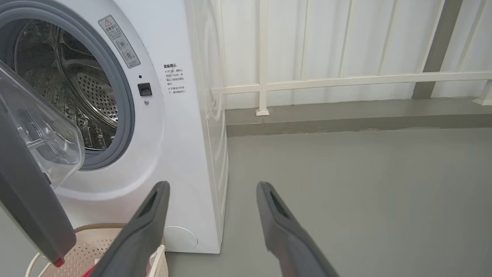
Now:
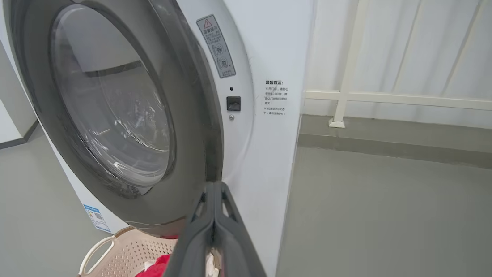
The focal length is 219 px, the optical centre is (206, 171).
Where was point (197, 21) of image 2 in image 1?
[98, 21]
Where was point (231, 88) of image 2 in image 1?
[140, 76]
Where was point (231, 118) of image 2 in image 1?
[146, 102]
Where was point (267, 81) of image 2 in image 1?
[164, 65]
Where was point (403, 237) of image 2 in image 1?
[322, 193]
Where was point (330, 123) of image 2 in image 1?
[257, 113]
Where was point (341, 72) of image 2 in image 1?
[258, 67]
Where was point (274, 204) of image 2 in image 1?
[199, 173]
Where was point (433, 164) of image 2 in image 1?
[342, 134]
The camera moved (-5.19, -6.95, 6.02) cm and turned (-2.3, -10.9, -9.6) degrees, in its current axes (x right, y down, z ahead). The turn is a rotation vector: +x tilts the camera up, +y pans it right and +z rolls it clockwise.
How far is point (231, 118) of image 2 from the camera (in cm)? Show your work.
In image 1: (146, 102)
Lens distortion: small
Corrected for the turn = (146, 102) rotated by (2.3, 10.9, 9.6) degrees = (201, 89)
Parallax in x = 201 - 231 = -30 px
Pixels from centre = 201 - 206 = -5 px
Depth = (focal length · move right - pixels from centre · move ahead) / parallax = (219 · (-5.19) - (-5) · 6.02) / (-30) = (-1136.61 - (-30.1)) / (-30) = -1106.51 / (-30) = 36.9 cm
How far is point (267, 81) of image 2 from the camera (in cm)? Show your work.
In image 1: (164, 65)
Lens distortion: small
Corrected for the turn = (164, 65) rotated by (2.3, 10.9, 9.6) degrees = (225, 53)
Parallax in x = 225 - 267 = -42 px
Pixels from centre = 225 - 206 = 19 px
Depth = (focal length · move right - pixels from centre · move ahead) / parallax = (219 · (-5.19) - 19 · 6.02) / (-42) = (-1136.61 - 114.38) / (-42) = -1250.99 / (-42) = 29.8 cm
